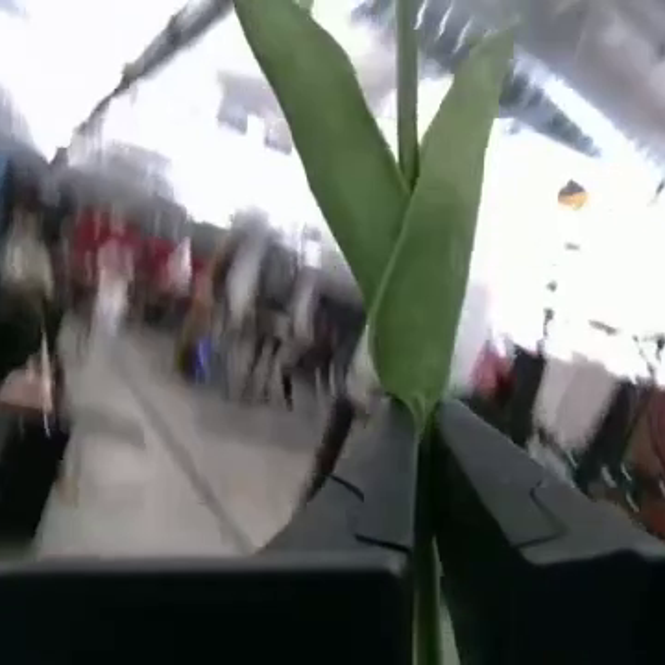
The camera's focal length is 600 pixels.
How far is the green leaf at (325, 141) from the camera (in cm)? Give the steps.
Real span ~ 1.6 cm
Edge pixels: (297, 154), (373, 120)
Apparent span = sqrt((373 - 297)**2 + (154 - 120)**2) = 83 px
Distance from the camera = focal length * real span / apparent span = 600 * 1.6 / 83 = 11.6 cm
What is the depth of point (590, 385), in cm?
397.0
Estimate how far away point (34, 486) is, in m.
2.351
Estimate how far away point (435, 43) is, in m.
2.654
